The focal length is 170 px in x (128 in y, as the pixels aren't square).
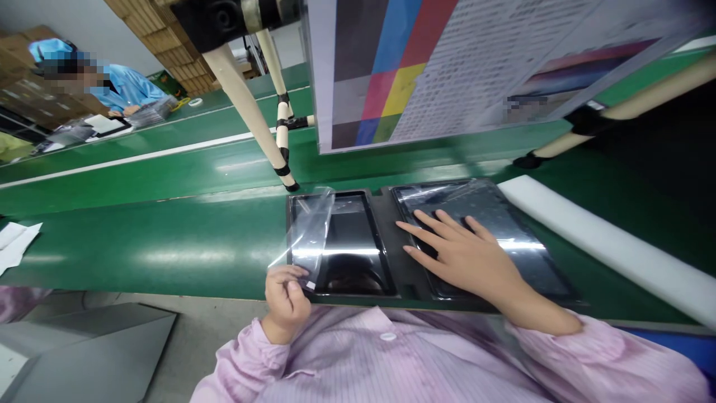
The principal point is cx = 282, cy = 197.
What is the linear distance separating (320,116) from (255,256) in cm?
37.0

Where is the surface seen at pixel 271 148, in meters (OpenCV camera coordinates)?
(-0.018, -0.110, 0.296)

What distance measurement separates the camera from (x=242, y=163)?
60.3 centimetres

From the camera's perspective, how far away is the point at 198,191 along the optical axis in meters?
0.57

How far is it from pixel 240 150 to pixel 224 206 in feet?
1.01

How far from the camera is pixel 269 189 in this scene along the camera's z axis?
47.9 cm

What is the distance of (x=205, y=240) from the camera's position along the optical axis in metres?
0.46

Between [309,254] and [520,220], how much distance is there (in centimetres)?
35.4

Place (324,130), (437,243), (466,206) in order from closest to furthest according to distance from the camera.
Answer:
(324,130), (437,243), (466,206)

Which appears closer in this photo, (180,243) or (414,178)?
(414,178)

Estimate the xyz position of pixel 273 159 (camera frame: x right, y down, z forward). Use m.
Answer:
(-0.016, -0.092, 0.319)

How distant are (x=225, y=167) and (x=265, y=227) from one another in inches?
13.35

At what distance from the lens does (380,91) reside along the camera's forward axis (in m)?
0.19

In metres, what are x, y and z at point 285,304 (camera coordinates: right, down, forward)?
(0.005, 0.202, 0.244)

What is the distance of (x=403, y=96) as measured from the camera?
19.4cm

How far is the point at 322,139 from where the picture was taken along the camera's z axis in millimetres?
255

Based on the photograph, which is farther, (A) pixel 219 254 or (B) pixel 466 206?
(A) pixel 219 254

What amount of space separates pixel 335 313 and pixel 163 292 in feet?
1.32

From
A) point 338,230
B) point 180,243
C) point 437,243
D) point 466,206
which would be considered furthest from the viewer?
point 338,230

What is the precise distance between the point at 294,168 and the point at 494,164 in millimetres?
445

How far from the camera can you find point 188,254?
1.492ft

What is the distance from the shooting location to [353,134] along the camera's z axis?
0.25 m
